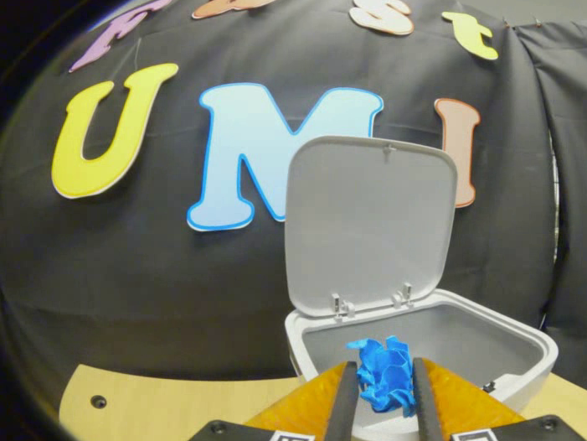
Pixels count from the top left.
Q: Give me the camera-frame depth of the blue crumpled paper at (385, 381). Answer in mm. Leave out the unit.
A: 106
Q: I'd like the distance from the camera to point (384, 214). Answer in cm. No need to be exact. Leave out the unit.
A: 28
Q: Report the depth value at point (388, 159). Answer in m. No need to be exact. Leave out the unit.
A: 0.27
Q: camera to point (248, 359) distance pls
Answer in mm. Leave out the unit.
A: 538
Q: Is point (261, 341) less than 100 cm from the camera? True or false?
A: true
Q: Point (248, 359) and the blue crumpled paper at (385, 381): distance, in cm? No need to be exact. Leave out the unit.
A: 53
